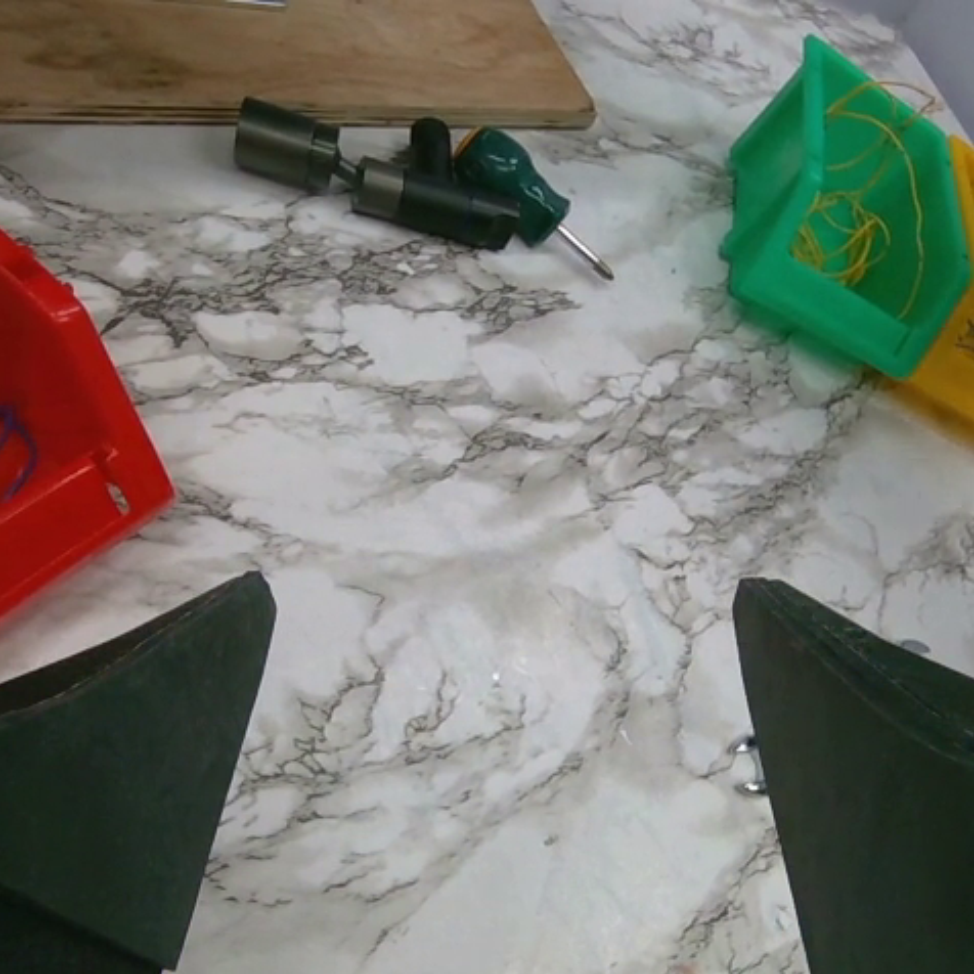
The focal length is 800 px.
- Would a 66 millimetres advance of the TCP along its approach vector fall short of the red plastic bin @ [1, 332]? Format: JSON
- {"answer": true}
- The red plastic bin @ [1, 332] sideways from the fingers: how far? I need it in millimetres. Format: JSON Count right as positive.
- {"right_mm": -144}
